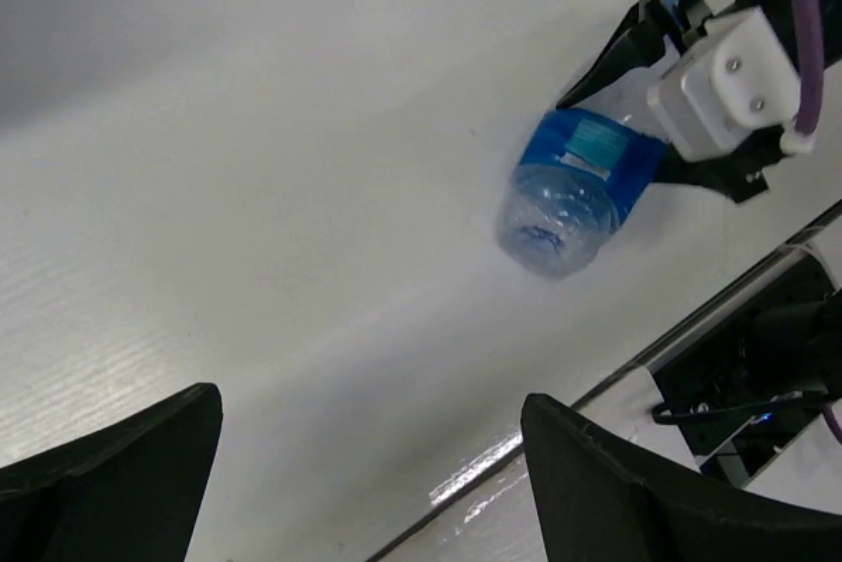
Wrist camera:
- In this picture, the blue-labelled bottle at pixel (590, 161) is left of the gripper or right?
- Right
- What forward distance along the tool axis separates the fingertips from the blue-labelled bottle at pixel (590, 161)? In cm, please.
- Approximately 23.0 centimetres
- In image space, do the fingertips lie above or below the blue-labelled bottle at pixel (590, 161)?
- Below
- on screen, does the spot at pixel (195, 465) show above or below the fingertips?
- Below
